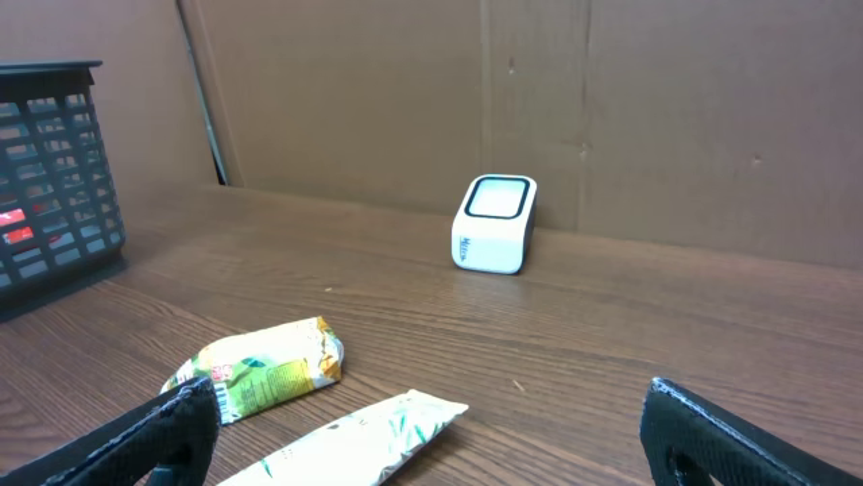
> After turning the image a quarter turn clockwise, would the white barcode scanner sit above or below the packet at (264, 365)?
Below
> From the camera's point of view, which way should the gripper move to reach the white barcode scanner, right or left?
Right
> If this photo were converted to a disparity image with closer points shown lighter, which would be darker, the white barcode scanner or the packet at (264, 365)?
The white barcode scanner
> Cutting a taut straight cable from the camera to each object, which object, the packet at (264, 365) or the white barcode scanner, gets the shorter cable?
The packet
